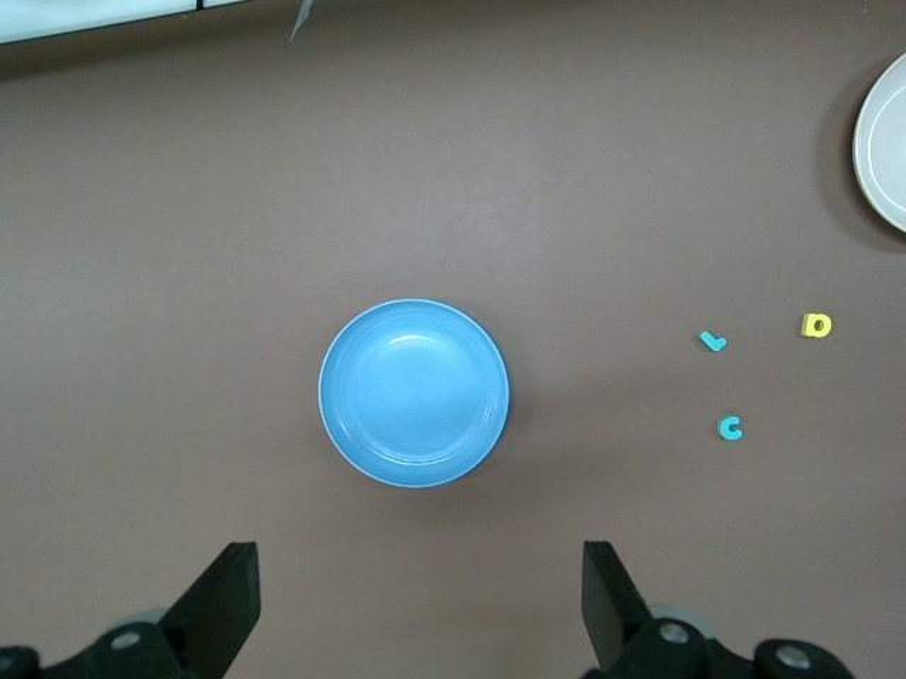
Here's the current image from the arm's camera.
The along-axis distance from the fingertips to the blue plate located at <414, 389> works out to 419 millimetres.
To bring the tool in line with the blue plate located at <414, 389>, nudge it left.
